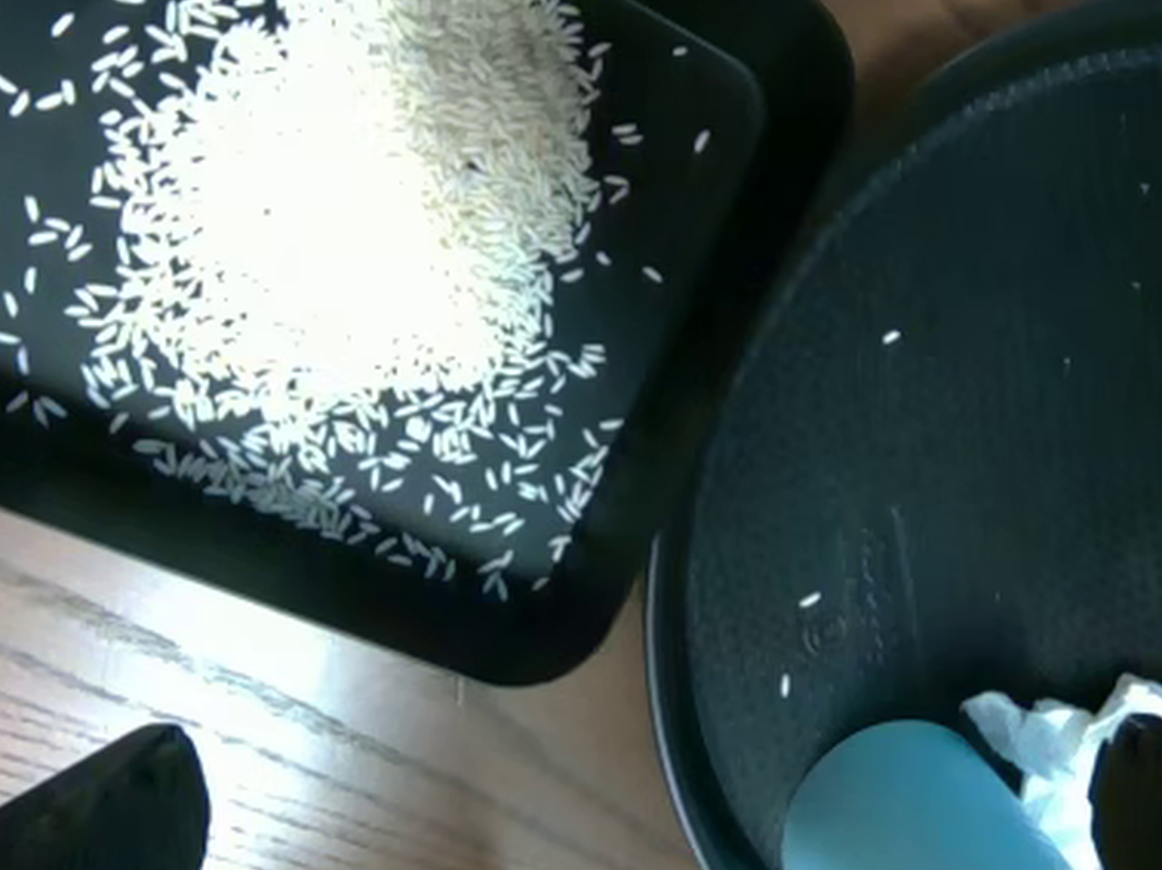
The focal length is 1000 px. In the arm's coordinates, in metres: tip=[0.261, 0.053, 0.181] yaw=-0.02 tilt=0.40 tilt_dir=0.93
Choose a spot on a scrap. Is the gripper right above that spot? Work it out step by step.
Scrap: pixel (1062, 742)
Going straight down, the gripper lands at: (487, 453)
Gap right in the image ~ 0.177 m
Gap up in the image ~ -0.095 m
Image right, in the arm's axes = (cos(yaw), sin(yaw)) = (cos(-0.02), sin(-0.02)) = (1.000, -0.020)
Image up, in the arm's axes = (-sin(yaw), cos(yaw)) = (0.020, 1.000)
Move = gap right * image right + gap up * image up = 0.177 * (1.000, -0.020) + (-0.095) * (0.020, 1.000) = (0.175, -0.099) m
New position = tip + move = (0.261, 0.053) + (0.175, -0.099) = (0.436, -0.046) m
Distance to move = sqrt(0.175**2 + (-0.099)**2) = 0.201 m
Lined up (within 0.02 m)? 0.201 >= 0.02, so no
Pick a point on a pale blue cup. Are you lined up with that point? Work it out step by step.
Pale blue cup: pixel (939, 850)
Going straight down, the gripper lands at: (487, 453)
Gap right in the image ~ 0.107 m
Gap up in the image ~ -0.095 m
Image right, in the arm's axes = (cos(yaw), sin(yaw)) = (cos(-0.02), sin(-0.02)) = (1.000, -0.020)
Image up, in the arm's axes = (-sin(yaw), cos(yaw)) = (0.020, 1.000)
Move = gap right * image right + gap up * image up = 0.107 * (1.000, -0.020) + (-0.095) * (0.020, 1.000) = (0.105, -0.097) m
New position = tip + move = (0.261, 0.053) + (0.105, -0.097) = (0.366, -0.044) m
Distance to move = sqrt(0.105**2 + (-0.097)**2) = 0.143 m
Lined up (within 0.02 m)? 0.143 >= 0.02, so no
